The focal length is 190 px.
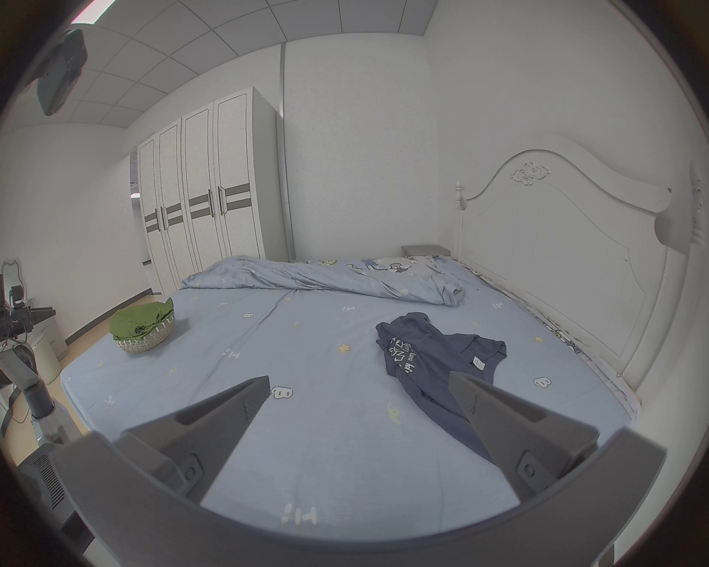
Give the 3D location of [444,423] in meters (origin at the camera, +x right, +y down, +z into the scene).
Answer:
(0.163, 0.252, 0.281)

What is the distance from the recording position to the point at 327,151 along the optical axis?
1.640 metres

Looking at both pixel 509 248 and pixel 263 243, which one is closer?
pixel 509 248

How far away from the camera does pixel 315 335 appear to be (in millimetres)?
588

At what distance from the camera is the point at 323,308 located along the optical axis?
75.8cm

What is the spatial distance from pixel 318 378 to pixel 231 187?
5.320 ft

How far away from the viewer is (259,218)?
1.395 m

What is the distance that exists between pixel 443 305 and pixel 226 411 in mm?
777

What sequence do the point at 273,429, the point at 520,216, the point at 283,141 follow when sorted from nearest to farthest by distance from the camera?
the point at 273,429, the point at 520,216, the point at 283,141

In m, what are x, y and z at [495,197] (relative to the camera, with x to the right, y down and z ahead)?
(0.754, -0.464, 0.824)

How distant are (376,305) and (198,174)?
1.852 metres

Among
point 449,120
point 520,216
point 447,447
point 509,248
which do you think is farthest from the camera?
point 449,120

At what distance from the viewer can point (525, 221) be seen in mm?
640

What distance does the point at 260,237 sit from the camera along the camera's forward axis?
1448mm

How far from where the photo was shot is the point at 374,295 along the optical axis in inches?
32.58

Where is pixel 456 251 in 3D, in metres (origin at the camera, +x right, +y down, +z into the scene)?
(0.783, -0.249, 1.354)

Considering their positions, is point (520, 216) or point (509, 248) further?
point (509, 248)

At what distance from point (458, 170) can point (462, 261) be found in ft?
2.325

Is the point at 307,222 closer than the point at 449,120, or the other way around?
the point at 449,120

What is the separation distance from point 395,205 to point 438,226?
503 millimetres

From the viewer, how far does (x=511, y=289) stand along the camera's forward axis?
2.510 ft

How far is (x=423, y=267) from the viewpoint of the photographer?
110.4cm

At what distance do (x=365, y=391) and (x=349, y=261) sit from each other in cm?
109.6
